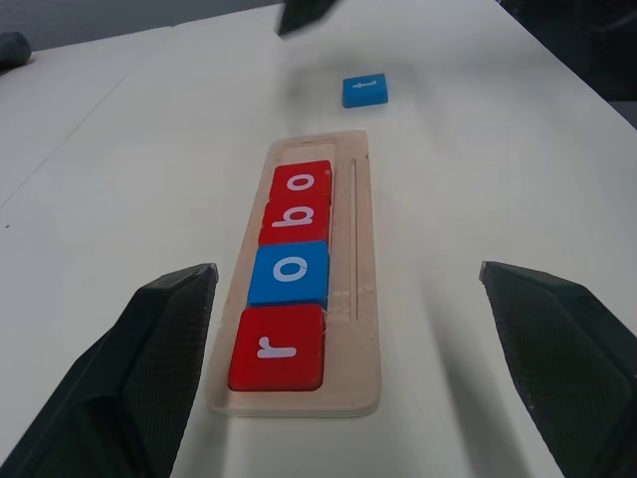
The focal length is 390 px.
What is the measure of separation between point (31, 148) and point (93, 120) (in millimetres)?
51

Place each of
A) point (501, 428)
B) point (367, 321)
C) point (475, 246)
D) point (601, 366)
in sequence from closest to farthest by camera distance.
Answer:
point (601, 366)
point (501, 428)
point (367, 321)
point (475, 246)

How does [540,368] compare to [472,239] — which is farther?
[472,239]

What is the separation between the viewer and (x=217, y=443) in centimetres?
11.8

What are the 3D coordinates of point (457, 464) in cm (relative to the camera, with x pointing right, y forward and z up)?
(3.8, 10.5, -6.0)

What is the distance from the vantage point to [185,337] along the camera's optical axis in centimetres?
8.2

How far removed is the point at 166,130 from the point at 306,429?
242mm

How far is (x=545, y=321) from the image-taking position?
0.248 ft

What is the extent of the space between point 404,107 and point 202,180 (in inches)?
5.34

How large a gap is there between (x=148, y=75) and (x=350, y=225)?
0.329m

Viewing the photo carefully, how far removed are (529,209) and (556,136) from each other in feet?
0.212

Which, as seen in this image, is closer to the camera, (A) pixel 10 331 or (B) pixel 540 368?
(B) pixel 540 368

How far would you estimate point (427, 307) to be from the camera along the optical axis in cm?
14.2

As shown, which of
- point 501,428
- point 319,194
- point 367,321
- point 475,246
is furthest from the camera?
point 319,194

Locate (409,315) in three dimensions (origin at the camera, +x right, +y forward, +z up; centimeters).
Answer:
(3.3, 14.1, -2.6)

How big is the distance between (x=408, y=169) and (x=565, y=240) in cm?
8.0

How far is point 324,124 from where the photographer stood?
0.251m

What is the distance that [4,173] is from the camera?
0.283m

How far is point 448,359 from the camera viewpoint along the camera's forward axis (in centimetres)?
12.6

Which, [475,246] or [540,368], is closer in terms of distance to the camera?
[540,368]

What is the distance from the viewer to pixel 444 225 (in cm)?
17.0

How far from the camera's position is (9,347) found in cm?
16.2

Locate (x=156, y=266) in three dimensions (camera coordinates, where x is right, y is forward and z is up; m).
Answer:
(-0.075, 0.182, -0.011)
